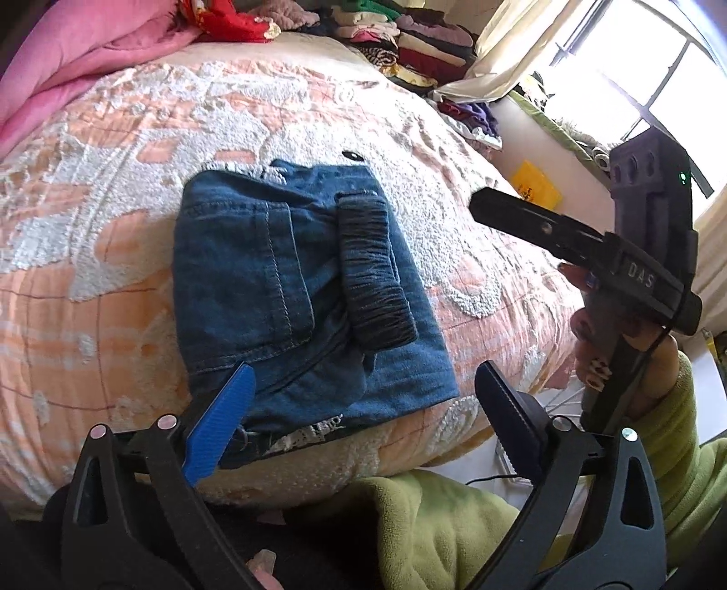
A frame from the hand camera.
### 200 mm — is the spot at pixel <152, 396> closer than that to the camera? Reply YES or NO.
YES.

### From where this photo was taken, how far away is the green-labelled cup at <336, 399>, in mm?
Not in view.

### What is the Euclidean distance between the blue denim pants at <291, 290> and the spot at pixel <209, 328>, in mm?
About 48 mm.

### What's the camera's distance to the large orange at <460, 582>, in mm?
No large orange in view.

